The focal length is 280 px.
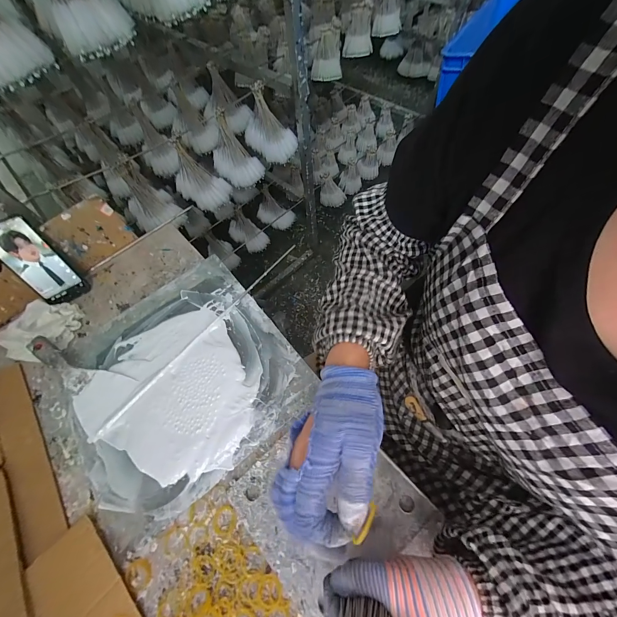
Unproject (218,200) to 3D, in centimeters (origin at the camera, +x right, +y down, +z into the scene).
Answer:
(-26.8, -32.3, 83.6)

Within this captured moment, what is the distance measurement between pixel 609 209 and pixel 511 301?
0.077 metres

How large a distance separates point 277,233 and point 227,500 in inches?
45.02

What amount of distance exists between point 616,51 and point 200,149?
1.051 m

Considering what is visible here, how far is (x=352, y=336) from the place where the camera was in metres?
0.273

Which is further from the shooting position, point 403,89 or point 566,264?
point 403,89

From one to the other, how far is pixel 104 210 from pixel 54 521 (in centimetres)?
49.6

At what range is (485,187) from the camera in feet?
0.655

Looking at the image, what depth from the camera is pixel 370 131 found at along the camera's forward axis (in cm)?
129.6

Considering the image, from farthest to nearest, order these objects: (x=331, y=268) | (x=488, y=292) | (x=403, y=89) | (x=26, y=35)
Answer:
1. (x=403, y=89)
2. (x=331, y=268)
3. (x=26, y=35)
4. (x=488, y=292)

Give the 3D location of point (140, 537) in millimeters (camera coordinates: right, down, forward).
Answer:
(-215, 293, 358)

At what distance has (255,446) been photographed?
1.307 ft

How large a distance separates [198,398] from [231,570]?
0.215 metres

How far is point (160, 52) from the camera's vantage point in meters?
1.058

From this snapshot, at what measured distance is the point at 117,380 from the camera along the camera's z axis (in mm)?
450

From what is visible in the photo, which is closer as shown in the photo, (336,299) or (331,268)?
(336,299)

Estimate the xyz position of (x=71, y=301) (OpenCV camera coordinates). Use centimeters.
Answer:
(-45.3, -1.3, 53.5)

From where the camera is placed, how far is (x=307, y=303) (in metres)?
1.277

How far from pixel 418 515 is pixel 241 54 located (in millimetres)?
1262

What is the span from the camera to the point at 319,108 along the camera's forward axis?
139.8 cm

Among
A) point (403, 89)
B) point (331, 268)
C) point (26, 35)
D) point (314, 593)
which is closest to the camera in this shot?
point (314, 593)

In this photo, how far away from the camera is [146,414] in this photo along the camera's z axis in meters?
0.427

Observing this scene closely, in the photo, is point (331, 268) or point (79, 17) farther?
point (331, 268)
